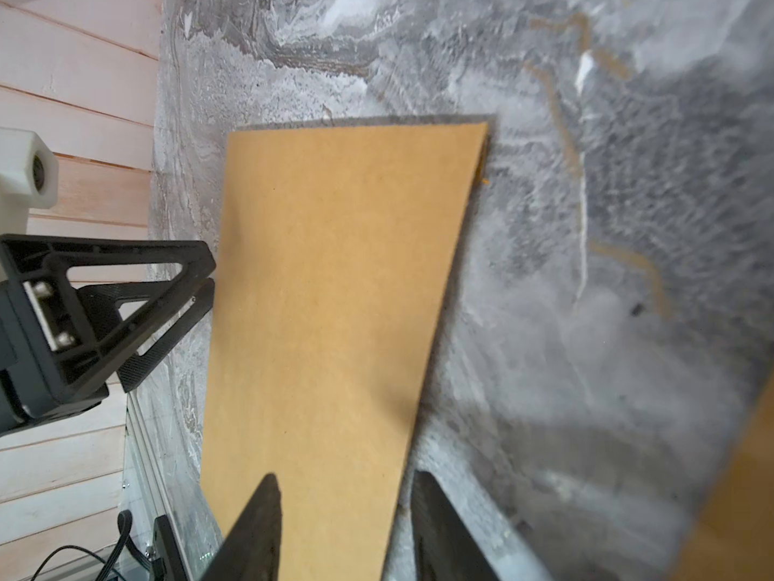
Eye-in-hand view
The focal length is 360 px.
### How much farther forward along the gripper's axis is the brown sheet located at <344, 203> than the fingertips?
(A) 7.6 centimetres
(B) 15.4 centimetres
A

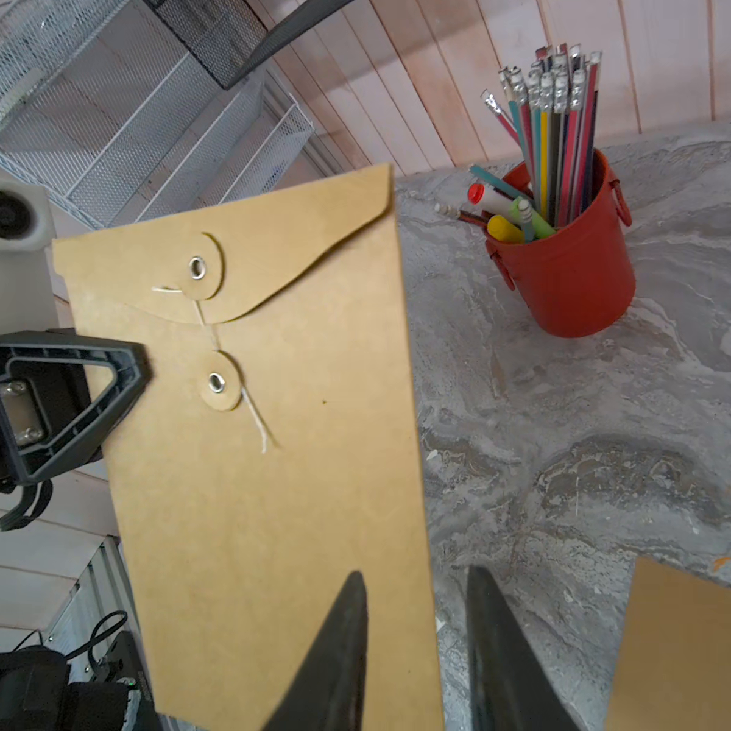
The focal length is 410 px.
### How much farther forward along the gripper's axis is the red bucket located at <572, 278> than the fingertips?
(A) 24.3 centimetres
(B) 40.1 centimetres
A

